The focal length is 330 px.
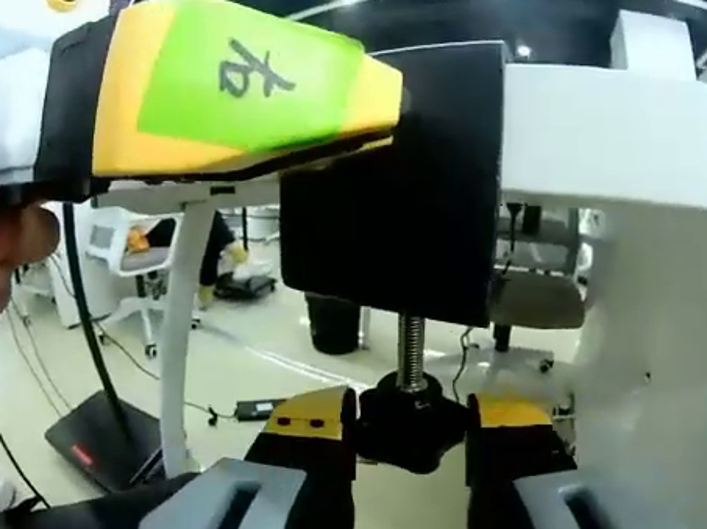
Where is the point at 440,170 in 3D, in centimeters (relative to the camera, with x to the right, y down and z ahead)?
(1.5, -1.6, 5.4)

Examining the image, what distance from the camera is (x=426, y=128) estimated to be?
0.175 ft

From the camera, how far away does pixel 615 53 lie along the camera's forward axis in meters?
1.993

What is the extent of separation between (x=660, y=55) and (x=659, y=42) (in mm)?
138

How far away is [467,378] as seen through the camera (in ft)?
3.815

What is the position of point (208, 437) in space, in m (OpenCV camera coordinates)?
(-0.474, 0.538, 0.857)

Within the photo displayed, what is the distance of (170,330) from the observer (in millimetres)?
579

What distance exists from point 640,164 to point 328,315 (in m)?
1.449

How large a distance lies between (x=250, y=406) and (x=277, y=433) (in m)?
1.075

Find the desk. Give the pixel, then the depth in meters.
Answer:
(685,153), 0.033 meters

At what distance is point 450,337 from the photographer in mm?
1577

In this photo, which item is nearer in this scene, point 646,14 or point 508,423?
point 508,423

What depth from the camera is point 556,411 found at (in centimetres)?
88.7

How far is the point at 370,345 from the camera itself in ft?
5.058

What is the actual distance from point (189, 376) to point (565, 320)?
1.360 metres

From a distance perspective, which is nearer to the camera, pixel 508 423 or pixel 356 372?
pixel 508 423

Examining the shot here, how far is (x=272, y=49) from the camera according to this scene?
4.3 cm

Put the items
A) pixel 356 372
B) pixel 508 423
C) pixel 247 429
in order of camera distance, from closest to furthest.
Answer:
pixel 508 423 → pixel 247 429 → pixel 356 372
